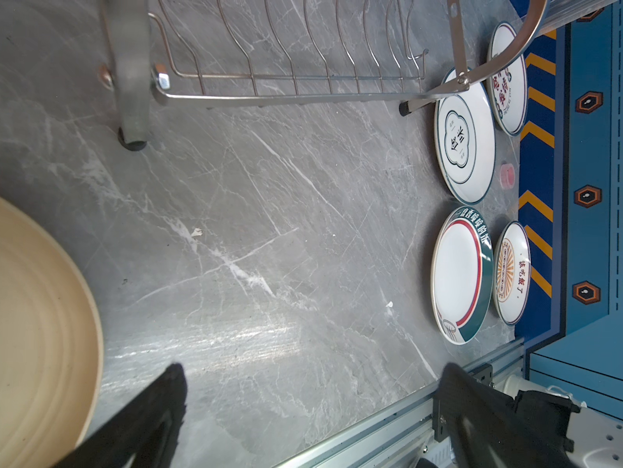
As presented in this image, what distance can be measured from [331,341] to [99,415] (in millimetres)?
191

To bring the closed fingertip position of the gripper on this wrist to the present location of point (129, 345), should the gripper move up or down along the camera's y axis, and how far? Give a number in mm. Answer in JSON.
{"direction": "down", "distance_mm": 21}

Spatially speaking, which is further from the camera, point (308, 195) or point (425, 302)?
point (425, 302)

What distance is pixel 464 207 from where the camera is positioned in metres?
0.408

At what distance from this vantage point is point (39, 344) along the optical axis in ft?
0.503

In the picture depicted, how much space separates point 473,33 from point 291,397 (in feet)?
2.015

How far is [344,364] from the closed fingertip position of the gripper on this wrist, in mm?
219

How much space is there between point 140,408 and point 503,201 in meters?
0.677

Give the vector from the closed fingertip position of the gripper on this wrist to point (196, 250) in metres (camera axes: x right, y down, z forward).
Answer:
(-0.088, -0.038, 0.106)

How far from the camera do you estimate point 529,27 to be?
8.84 inches

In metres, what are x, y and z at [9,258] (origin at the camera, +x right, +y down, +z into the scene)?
(-0.167, 0.013, 0.147)

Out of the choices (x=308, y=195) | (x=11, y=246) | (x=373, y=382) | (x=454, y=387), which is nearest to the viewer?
(x=454, y=387)

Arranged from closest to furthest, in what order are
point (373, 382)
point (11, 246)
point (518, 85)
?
point (11, 246) → point (373, 382) → point (518, 85)

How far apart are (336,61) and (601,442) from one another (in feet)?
1.645

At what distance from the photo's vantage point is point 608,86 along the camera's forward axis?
0.546 metres

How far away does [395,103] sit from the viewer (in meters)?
0.334

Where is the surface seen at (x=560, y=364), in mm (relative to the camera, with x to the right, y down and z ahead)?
(567, 277, 590)

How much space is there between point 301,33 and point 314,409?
348 mm

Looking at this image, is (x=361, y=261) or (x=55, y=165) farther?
(x=361, y=261)

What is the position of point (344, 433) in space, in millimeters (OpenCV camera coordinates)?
(37, 209, 297)

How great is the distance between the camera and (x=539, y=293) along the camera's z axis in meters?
0.622

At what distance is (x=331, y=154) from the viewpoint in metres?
0.275

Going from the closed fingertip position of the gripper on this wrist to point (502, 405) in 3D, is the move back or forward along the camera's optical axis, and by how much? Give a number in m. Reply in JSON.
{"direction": "back", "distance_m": 0.021}

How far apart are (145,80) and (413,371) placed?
0.416m

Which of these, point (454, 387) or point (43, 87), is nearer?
point (454, 387)

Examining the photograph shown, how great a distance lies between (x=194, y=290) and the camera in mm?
201

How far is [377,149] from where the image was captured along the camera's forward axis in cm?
31.7
